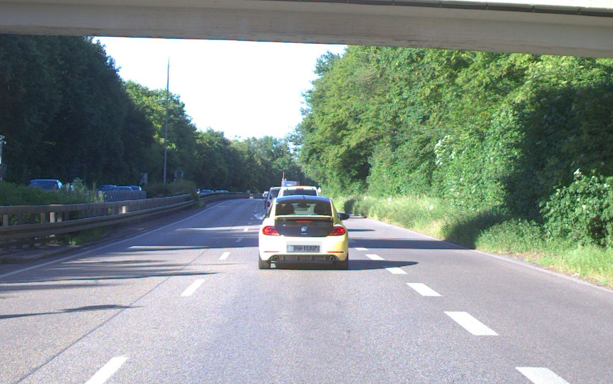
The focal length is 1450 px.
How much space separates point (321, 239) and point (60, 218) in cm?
1471

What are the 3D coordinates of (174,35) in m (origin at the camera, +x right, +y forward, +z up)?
(-3.07, 33.96, 3.62)

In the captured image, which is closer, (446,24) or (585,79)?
(446,24)

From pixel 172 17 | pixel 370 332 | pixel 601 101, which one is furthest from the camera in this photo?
pixel 601 101

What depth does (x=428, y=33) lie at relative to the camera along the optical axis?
32.8 metres

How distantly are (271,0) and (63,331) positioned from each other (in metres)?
16.6

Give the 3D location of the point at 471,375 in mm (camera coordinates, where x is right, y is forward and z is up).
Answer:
(1427, 12505, -1570)

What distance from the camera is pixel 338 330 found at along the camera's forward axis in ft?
54.4

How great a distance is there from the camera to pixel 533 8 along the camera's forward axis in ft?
103

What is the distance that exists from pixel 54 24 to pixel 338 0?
21.4ft

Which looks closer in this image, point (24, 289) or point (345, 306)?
point (345, 306)

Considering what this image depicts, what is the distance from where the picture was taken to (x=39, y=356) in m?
13.7

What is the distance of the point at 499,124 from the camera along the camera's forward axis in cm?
5572

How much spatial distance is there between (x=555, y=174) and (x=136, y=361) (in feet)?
91.3

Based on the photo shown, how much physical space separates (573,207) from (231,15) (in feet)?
36.3

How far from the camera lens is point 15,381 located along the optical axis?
1181 cm

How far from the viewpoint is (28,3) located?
32654 millimetres

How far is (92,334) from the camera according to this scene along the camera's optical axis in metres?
15.7

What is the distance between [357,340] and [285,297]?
20.1 feet

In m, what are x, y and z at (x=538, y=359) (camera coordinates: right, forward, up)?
(2.20, 13.72, -1.57)

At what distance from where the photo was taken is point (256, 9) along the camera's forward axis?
32.5 meters

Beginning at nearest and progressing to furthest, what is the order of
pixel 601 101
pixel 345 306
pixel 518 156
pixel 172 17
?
pixel 345 306
pixel 172 17
pixel 601 101
pixel 518 156

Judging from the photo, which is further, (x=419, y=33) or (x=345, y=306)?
(x=419, y=33)
